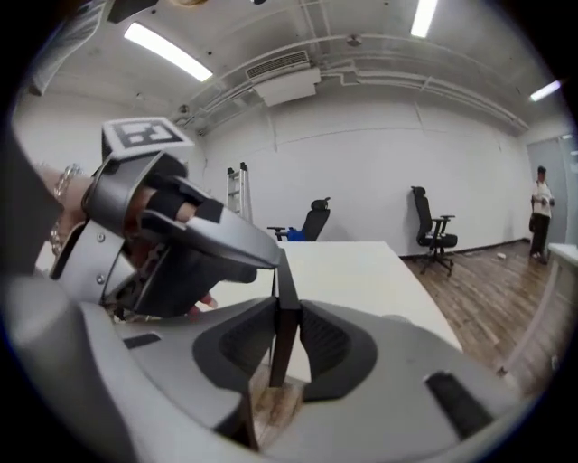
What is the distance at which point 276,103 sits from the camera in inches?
77.73

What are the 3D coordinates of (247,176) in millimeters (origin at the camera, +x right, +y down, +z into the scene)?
(-824, -1046, 2560)

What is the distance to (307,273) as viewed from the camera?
1.266ft

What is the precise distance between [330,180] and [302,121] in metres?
1.240

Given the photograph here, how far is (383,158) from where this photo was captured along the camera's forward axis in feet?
5.911

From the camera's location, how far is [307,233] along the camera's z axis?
1.698 metres

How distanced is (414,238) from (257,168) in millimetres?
3100

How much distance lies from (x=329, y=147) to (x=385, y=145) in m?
0.957

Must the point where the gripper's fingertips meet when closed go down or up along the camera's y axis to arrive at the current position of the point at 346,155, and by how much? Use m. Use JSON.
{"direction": "up", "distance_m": 1.278}

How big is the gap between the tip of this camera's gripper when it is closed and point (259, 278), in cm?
29.5

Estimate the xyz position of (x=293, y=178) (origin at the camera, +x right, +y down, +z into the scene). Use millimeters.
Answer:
(103, -892, 2317)

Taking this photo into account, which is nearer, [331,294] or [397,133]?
[331,294]

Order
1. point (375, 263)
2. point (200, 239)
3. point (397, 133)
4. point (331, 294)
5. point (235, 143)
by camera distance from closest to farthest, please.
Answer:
point (200, 239), point (331, 294), point (375, 263), point (397, 133), point (235, 143)

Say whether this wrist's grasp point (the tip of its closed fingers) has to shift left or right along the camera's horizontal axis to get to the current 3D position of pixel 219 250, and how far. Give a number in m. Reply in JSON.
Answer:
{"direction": "left", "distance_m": 0.043}

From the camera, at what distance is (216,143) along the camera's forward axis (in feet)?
8.847

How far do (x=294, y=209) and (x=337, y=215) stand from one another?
0.741 m

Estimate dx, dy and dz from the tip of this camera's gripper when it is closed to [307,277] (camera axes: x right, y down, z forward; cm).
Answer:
(6.1, 8.1, 25.8)

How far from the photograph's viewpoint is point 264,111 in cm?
227.8

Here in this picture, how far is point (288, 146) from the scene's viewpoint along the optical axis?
2.259m

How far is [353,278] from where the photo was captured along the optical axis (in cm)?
32.2

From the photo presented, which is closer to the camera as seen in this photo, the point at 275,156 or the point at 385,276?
the point at 385,276

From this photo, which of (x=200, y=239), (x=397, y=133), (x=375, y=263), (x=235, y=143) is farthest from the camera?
(x=235, y=143)

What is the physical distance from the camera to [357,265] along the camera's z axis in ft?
1.277

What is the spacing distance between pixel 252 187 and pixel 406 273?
268.5cm

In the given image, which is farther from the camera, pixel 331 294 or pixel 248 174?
pixel 248 174

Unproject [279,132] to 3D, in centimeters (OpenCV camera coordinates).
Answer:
(-16.5, -184.0, 226.9)

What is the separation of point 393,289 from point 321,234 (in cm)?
209.3
